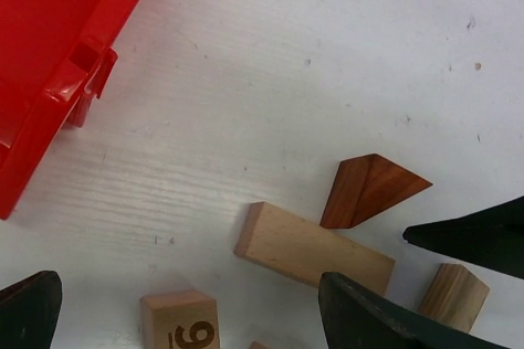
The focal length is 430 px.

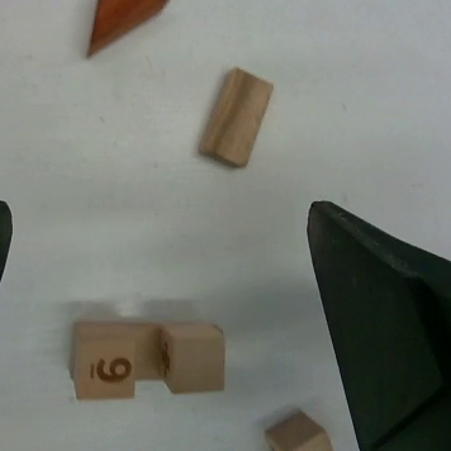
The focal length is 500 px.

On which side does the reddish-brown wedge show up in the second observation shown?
Left.
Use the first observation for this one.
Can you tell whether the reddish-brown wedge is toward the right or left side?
Right.
